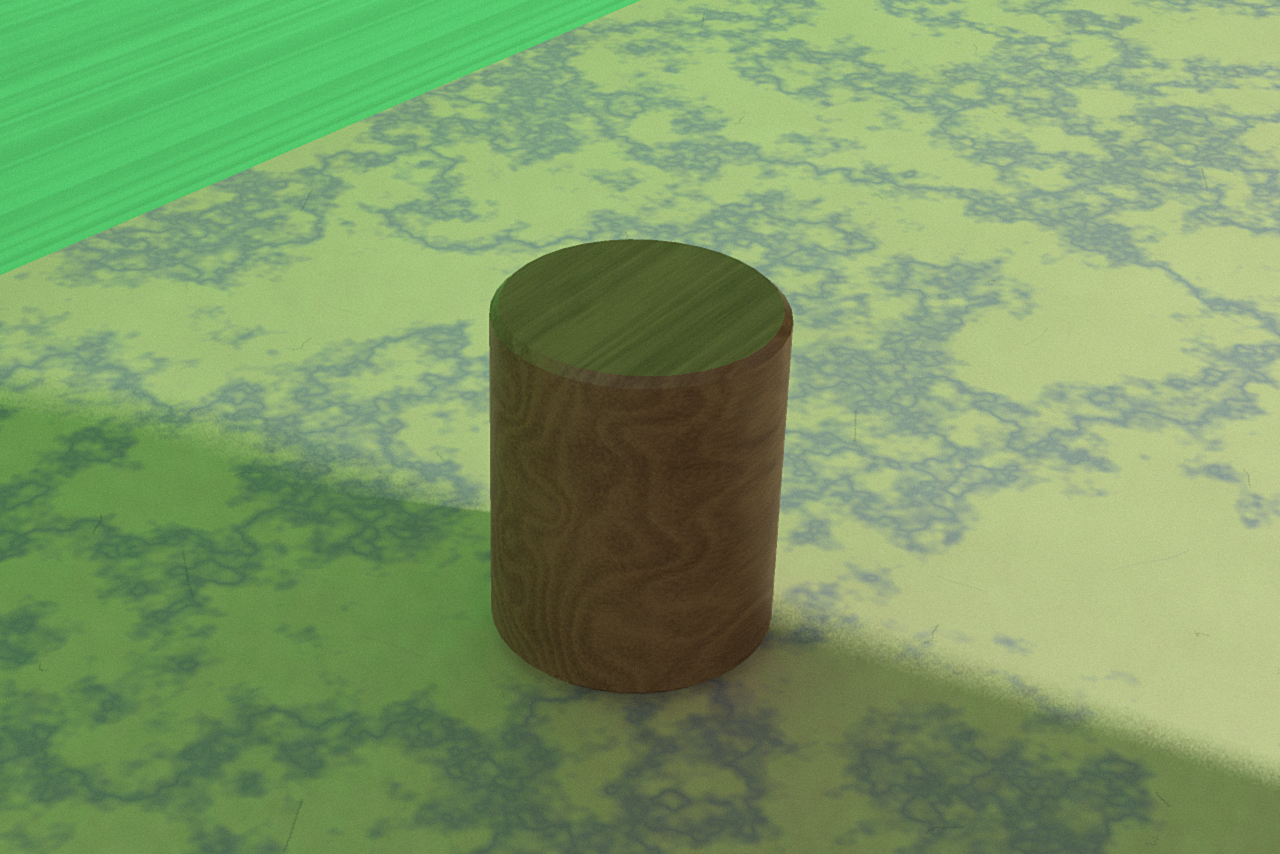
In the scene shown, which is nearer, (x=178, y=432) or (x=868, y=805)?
(x=868, y=805)

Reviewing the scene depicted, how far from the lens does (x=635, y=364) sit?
0.338 metres

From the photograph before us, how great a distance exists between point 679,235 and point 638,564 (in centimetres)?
17.0

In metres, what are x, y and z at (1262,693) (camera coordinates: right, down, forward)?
(0.103, 0.044, 0.371)

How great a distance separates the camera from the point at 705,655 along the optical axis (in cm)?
36.5

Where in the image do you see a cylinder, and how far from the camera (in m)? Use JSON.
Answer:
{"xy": [636, 462], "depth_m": 0.341}

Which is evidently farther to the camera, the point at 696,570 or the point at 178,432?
the point at 178,432

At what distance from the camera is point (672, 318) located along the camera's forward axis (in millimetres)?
351

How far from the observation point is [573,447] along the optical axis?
0.342 m

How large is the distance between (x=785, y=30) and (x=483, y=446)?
0.751 feet

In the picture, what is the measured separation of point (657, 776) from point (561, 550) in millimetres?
38

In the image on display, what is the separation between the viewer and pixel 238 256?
0.493 meters

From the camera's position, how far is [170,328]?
465 mm

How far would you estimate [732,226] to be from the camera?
51.3 cm

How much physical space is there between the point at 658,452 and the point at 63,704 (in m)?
0.105

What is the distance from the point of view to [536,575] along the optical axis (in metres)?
0.359

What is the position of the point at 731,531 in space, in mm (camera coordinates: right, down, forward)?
(14, 16, 354)

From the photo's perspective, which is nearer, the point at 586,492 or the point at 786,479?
the point at 586,492
